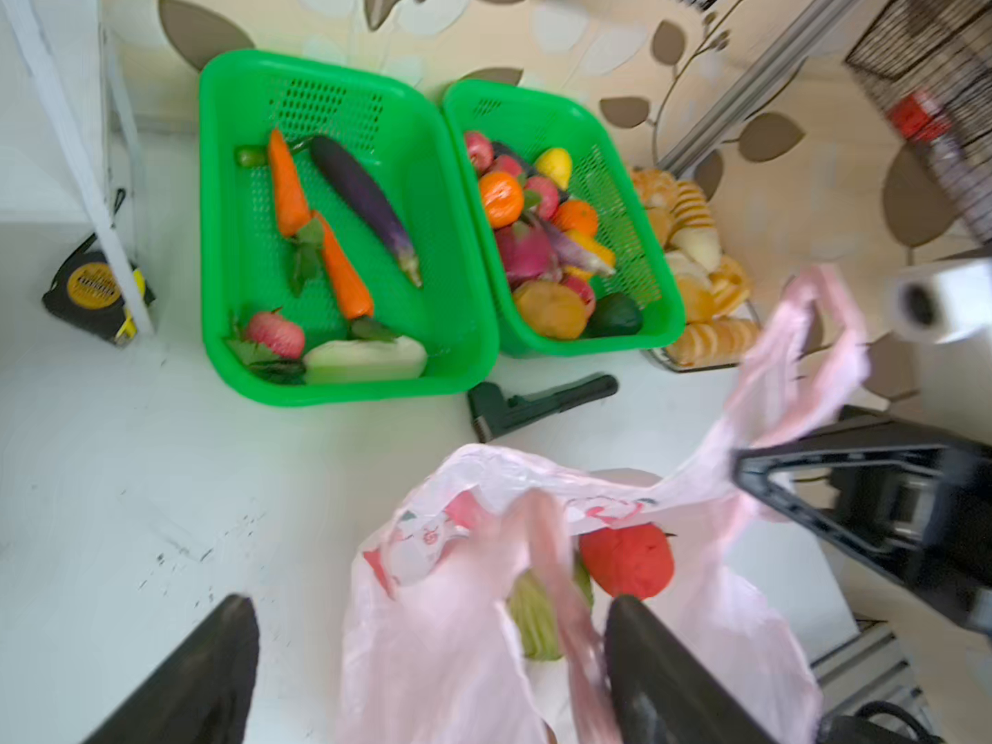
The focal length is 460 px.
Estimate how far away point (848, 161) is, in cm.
64.3
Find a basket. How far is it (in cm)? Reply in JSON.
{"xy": [262, 90], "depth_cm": 50.7}
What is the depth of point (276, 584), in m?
0.395
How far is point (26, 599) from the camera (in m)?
0.337
